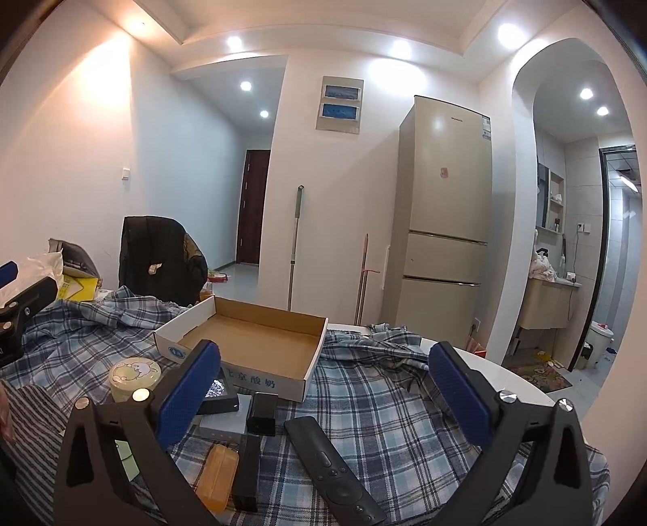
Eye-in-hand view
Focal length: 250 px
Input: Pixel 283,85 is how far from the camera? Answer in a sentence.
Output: Seen from the camera, pixel 283,85 lies at a depth of 158.2 cm.
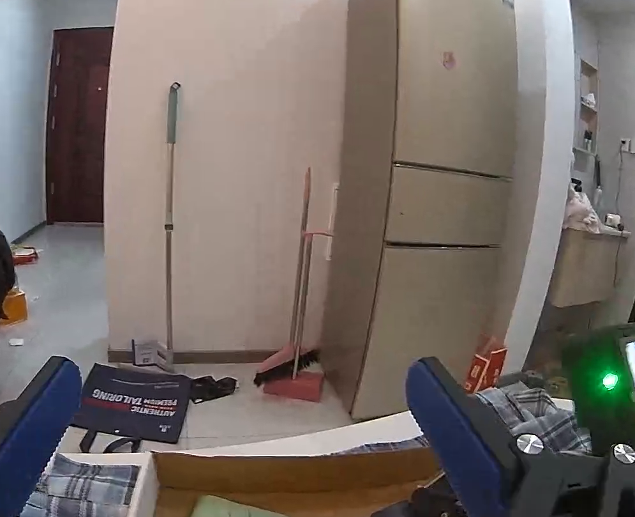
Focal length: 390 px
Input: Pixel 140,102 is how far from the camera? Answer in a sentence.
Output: Seen from the camera, pixel 140,102 lies at a depth of 129.5 cm.
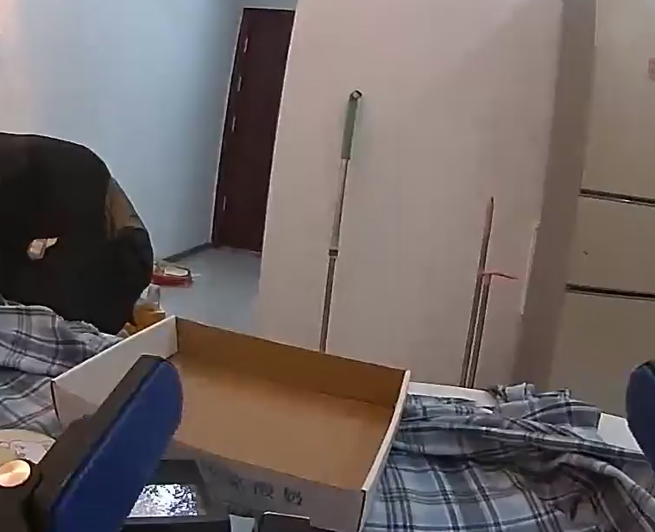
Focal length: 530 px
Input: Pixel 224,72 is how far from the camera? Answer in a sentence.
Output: Seen from the camera, pixel 224,72 lies at a depth of 436.9 cm.
